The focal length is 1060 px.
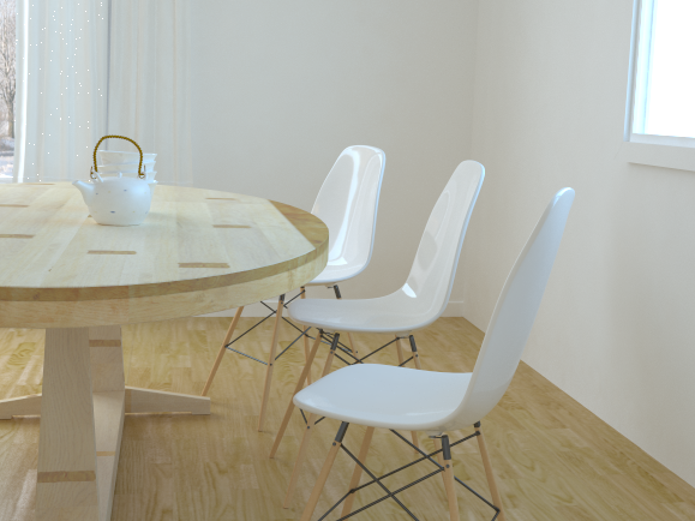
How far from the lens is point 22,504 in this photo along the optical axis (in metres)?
2.75

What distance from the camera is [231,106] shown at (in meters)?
5.08

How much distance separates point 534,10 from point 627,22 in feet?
3.50

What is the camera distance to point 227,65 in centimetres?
504

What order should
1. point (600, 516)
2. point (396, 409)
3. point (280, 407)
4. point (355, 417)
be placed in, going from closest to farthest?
point (355, 417) → point (396, 409) → point (600, 516) → point (280, 407)

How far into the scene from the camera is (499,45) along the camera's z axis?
4.84 m

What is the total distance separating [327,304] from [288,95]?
2.25 meters

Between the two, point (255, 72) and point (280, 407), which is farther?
point (255, 72)

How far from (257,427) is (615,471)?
1.14 meters

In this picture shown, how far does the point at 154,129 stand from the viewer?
16.3 feet

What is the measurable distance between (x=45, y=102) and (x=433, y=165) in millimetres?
1829

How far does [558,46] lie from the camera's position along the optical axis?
4093mm

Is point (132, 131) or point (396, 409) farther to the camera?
point (132, 131)

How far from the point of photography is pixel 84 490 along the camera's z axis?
7.35 ft

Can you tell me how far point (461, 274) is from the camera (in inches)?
212

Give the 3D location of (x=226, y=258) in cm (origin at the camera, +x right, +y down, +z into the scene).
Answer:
(-23, 0, 209)

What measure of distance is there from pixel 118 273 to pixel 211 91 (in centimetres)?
329

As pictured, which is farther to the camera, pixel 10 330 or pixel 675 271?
pixel 10 330

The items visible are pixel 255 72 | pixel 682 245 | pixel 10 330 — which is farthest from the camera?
pixel 255 72

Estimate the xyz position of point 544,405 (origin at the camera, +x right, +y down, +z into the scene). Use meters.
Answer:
(0.71, 0.52, 3.79)

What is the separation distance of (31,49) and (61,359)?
9.74 ft

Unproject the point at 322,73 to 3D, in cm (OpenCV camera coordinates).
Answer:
(-12, -89, 512)

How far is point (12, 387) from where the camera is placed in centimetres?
385
